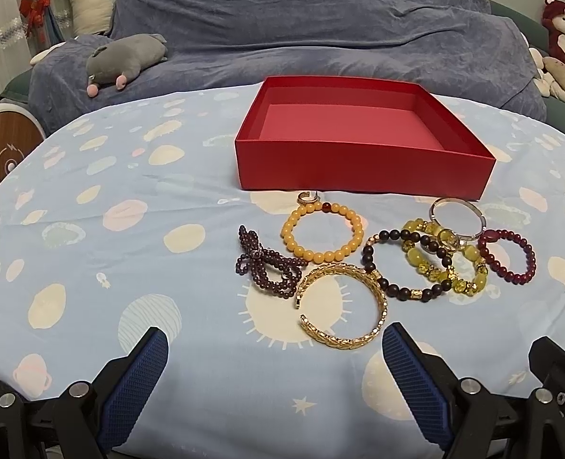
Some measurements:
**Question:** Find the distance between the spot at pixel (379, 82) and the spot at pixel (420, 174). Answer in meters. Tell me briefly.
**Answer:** Roughly 0.239 m.

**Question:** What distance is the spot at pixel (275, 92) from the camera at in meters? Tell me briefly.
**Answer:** Around 0.421 m.

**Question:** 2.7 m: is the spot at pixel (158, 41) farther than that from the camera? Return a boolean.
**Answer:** false

